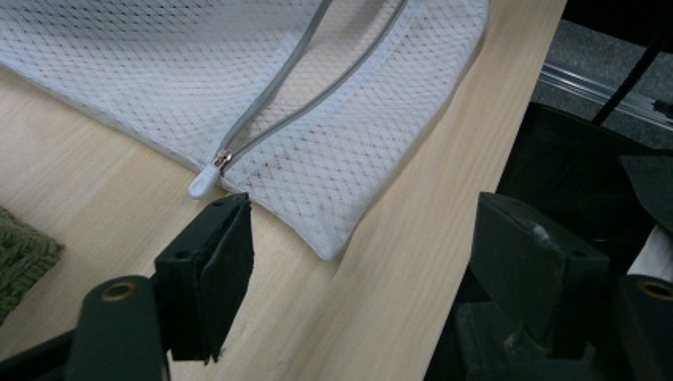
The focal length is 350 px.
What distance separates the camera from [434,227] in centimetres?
18.5

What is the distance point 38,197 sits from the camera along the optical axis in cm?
18.5

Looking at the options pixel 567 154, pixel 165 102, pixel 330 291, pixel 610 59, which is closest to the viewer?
pixel 330 291

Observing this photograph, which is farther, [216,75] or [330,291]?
[216,75]

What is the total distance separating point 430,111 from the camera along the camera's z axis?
21.4 centimetres

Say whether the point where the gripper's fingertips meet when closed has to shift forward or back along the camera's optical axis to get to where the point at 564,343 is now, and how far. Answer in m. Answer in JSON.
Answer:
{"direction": "back", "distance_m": 0.046}

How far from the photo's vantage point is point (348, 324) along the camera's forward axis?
6.36 inches

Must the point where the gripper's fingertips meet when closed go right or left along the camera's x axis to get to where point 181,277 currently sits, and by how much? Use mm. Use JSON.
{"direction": "left", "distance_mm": 39}

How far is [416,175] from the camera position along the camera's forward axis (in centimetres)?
19.9

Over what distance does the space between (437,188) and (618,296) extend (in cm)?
13.6

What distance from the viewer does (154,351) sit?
0.168 feet

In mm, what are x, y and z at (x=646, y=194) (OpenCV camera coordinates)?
(213, 3, 235)

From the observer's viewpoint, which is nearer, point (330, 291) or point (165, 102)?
point (330, 291)

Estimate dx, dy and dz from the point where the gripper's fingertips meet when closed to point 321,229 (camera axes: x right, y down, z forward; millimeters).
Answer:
(-17, 11, 56)

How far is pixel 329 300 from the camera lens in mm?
166

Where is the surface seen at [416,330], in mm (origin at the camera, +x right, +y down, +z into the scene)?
(38, 66, 162)

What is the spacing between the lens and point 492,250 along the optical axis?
0.288ft

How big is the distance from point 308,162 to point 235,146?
0.04 meters

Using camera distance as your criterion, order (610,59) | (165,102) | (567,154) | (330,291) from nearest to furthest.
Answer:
(330,291)
(165,102)
(567,154)
(610,59)

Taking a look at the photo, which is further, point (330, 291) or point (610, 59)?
point (610, 59)

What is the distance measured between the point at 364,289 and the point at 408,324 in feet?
0.09

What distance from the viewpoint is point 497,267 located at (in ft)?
0.28

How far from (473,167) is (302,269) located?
116 mm

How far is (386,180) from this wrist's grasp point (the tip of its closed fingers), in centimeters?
8.3

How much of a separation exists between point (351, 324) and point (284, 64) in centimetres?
16.8

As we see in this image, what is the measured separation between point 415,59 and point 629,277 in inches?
7.83

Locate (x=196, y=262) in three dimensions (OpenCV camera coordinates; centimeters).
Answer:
(-2.7, 1.4, 6.7)
